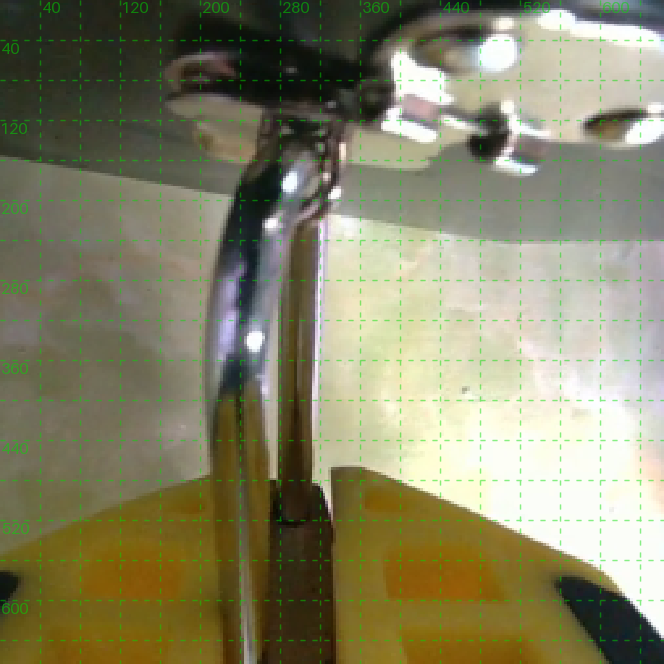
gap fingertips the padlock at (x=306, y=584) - 26 millimetres.
